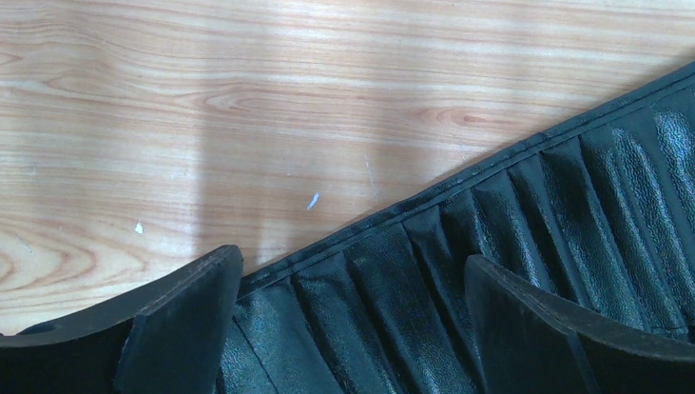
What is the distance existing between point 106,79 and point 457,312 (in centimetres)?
15.1

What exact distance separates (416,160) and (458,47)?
0.141ft

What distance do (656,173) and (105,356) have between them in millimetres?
177

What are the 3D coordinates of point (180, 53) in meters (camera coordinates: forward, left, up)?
(0.145, 0.058, 0.050)

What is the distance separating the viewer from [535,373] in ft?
0.284

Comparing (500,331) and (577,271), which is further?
(577,271)

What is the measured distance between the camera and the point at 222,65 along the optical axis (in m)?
0.146

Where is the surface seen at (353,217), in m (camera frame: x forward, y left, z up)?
(0.153, -0.002, -0.008)

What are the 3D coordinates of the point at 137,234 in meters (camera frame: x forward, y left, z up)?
(0.151, 0.077, -0.014)

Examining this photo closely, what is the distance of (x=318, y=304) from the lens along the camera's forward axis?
151mm

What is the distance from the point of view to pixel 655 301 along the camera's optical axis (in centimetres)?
14.9

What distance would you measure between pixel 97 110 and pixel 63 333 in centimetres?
10.2

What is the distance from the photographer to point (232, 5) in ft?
0.472

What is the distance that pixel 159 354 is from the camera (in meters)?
0.087

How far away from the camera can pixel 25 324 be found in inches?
5.99

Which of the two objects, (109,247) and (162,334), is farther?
(109,247)

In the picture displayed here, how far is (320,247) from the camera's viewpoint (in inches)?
5.94

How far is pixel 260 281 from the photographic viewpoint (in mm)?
151

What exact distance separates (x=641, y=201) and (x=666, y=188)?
0.010 meters

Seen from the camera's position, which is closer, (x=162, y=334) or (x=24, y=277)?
(x=162, y=334)

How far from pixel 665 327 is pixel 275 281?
0.148 meters
